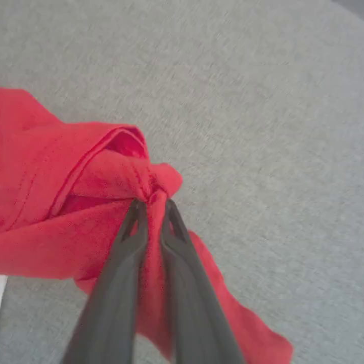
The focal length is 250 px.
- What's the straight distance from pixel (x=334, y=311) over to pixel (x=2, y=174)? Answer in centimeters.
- 21.9 centimeters
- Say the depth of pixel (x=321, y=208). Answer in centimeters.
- 19.0 centimeters
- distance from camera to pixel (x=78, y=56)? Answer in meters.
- 0.165 meters
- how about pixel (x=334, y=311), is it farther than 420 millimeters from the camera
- nope
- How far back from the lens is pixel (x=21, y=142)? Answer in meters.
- 0.112 meters
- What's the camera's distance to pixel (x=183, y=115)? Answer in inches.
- 7.0 inches
